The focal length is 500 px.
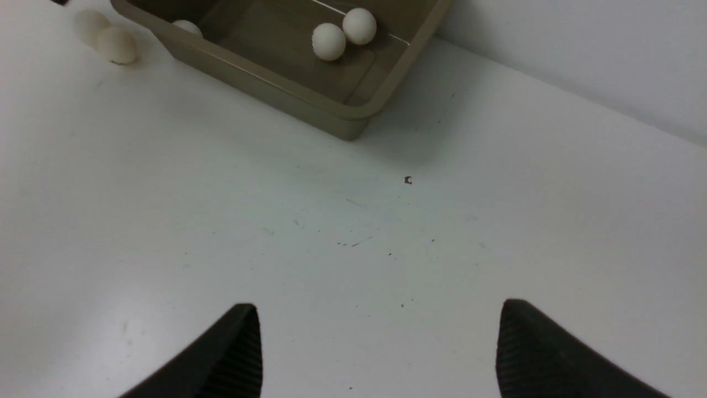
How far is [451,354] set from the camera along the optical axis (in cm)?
45.0

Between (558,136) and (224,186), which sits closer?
(224,186)

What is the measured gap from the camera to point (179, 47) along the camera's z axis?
53.0 centimetres

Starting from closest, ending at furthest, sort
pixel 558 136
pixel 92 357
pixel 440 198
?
1. pixel 92 357
2. pixel 440 198
3. pixel 558 136

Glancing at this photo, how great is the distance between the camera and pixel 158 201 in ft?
1.651

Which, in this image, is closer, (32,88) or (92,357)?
(92,357)

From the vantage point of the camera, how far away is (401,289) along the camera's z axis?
475 mm

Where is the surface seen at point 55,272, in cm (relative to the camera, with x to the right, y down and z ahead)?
(-28.5, 6.0, 46.4)

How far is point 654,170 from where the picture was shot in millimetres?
556

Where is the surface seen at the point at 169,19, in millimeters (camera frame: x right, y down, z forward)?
(-217, -211, 561)

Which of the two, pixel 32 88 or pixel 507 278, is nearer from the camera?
pixel 507 278

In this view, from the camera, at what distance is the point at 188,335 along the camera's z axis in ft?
1.463

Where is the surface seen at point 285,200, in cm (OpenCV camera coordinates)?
(-8.0, -0.8, 51.2)

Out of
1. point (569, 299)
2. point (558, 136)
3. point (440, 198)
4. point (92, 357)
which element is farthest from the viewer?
point (558, 136)

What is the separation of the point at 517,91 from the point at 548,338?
1.799 feet

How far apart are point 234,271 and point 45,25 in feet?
1.289

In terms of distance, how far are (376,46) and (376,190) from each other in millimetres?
197

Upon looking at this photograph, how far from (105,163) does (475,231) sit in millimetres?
385

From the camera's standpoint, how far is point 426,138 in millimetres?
557

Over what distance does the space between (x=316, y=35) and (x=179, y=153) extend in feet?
0.657

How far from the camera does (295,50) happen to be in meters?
0.598

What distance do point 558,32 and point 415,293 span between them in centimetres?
32.6

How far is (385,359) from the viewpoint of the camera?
445 millimetres
